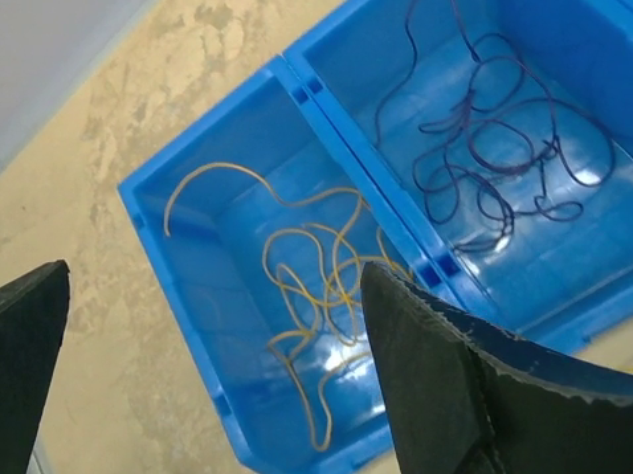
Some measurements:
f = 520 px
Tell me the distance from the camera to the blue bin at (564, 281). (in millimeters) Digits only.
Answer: 331
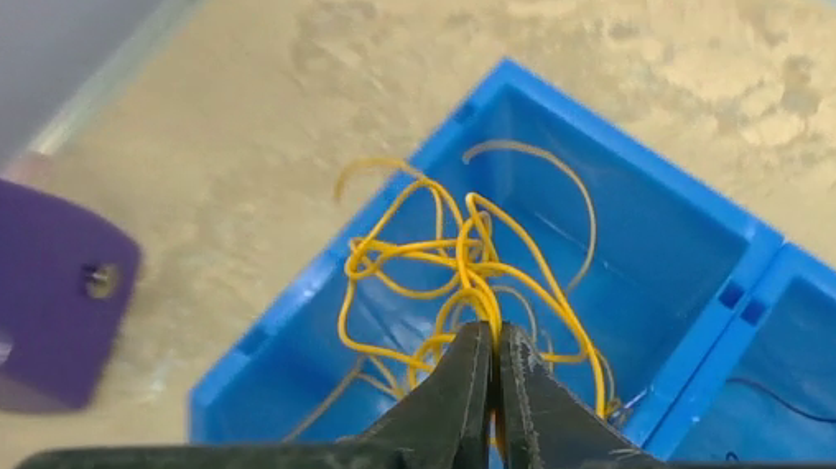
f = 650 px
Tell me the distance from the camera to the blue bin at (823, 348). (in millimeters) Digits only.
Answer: 290
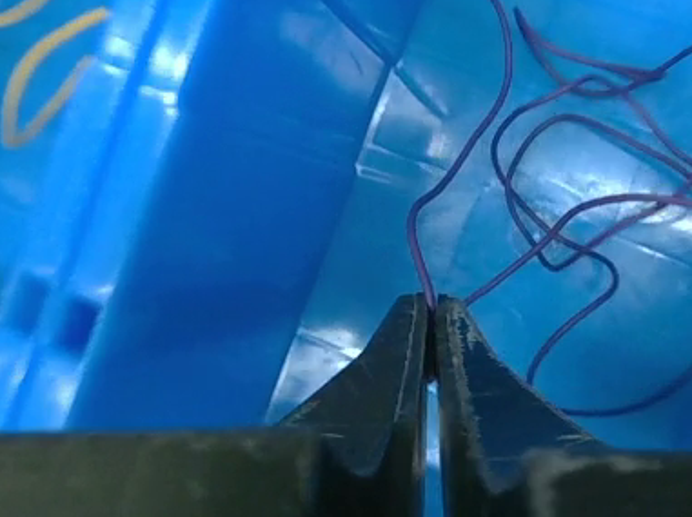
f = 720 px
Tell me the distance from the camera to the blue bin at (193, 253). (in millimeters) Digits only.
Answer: 156
